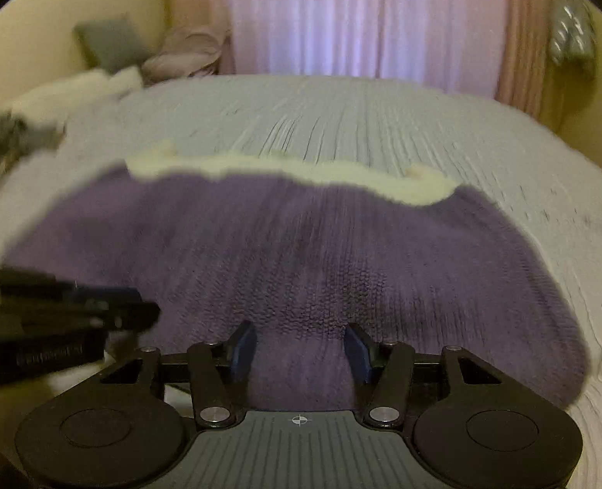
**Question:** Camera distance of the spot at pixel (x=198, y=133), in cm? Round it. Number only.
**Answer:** 43

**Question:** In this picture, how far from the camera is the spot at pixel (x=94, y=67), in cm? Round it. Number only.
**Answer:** 93

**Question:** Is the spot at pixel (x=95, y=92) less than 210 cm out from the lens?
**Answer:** Yes

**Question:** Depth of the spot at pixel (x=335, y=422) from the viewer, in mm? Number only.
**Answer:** 58

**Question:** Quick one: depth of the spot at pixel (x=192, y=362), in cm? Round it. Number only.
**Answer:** 7

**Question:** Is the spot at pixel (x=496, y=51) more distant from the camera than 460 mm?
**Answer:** Yes

